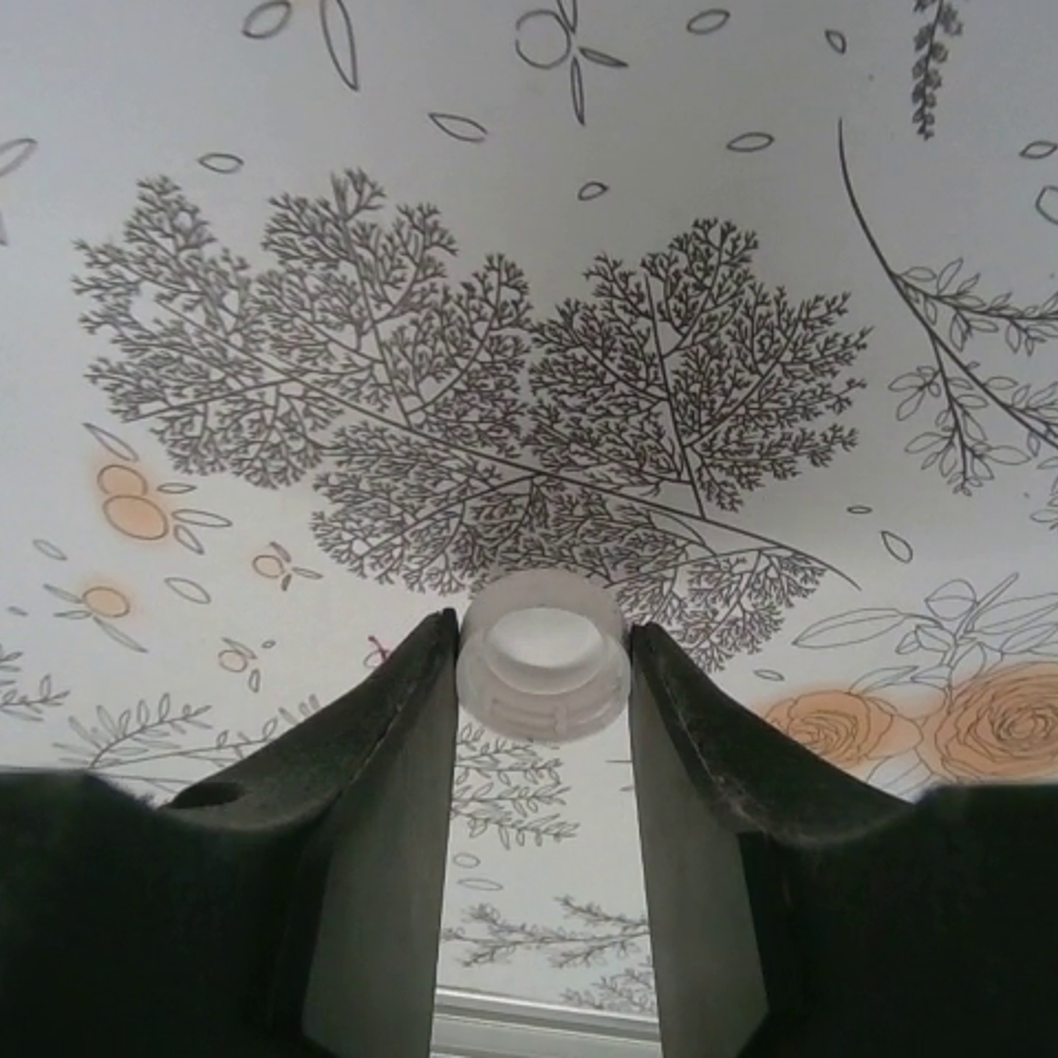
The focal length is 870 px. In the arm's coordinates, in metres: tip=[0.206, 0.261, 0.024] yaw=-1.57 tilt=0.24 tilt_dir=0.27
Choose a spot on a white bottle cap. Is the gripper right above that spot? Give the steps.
White bottle cap: at (543, 662)
Going straight down, the gripper lands at: (545, 637)
Gap right in the image ~ 0.000 m
Gap up in the image ~ 0.002 m
Image right, in the arm's axes = (cos(yaw), sin(yaw)) = (cos(-1.57), sin(-1.57)) = (0.001, -1.000)
Image up, in the arm's axes = (-sin(yaw), cos(yaw)) = (1.000, 0.001)
Move = gap right * image right + gap up * image up = 0.000 * (0.001, -1.000) + 0.002 * (1.000, 0.001) = (0.002, 0.000) m
Target = tip + move = (0.206, 0.261) + (0.002, 0.000) = (0.208, 0.261) m
Length of the move = sqrt(0.002**2 + 0.000**2) = 0.002 m
Lined up (within 0.02 m)? 0.002 < 0.02, so yes
